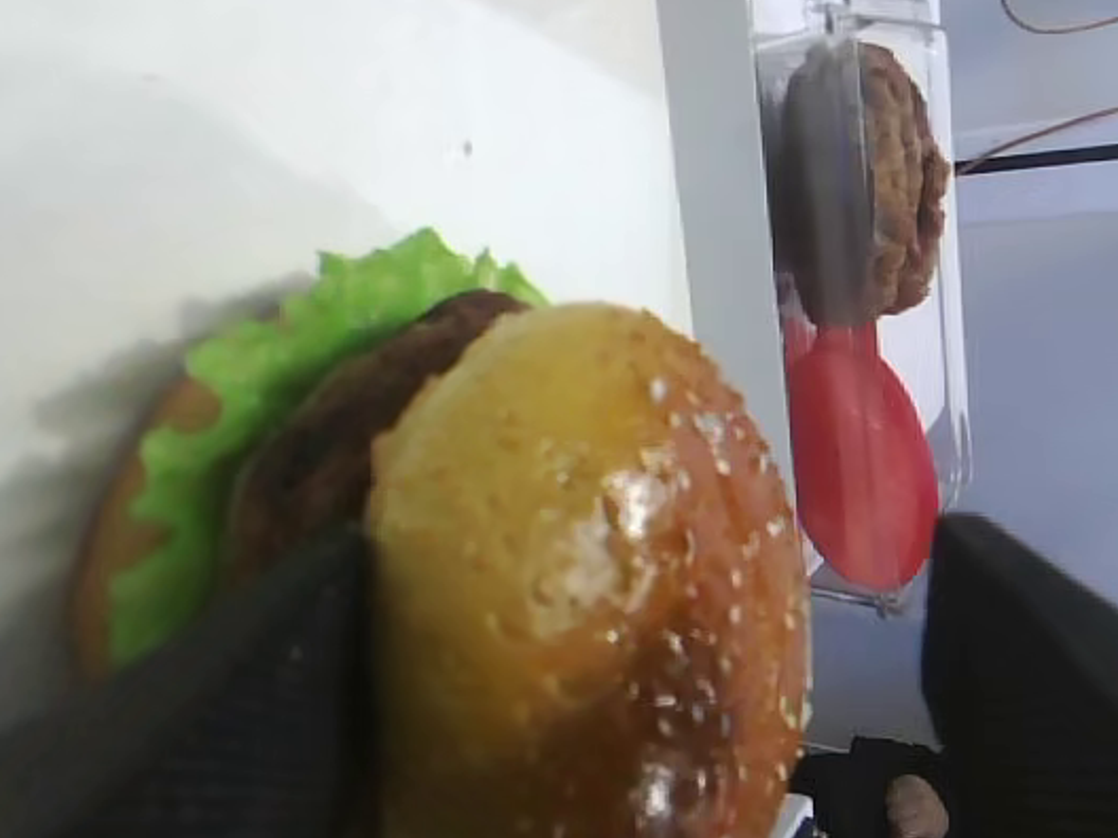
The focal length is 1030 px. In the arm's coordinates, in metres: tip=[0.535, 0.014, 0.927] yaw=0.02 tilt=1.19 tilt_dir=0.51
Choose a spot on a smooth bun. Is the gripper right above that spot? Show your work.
Smooth bun: pixel (591, 583)
Spot straight below the gripper: (653, 631)
Gap right in the image ≈ -0.021 m
Gap up in the image ≈ 0.008 m
Image right, in the arm's axes = (cos(yaw), sin(yaw)) = (cos(0.02), sin(0.02)) = (1.000, 0.020)
Image up, in the arm's axes = (-sin(yaw), cos(yaw)) = (-0.020, 1.000)
Move = gap right · image right + gap up · image up = -0.021 · (1.000, 0.020) + 0.008 · (-0.020, 1.000) = (-0.021, 0.008) m
Goal = tip + move = (0.535, 0.014) + (-0.021, 0.008) = (0.514, 0.022) m
Distance to move = √((-0.021)² + 0.008²) = 0.022 m
Lined up (within 0.02 m)? 0.022 ≥ 0.02, so no
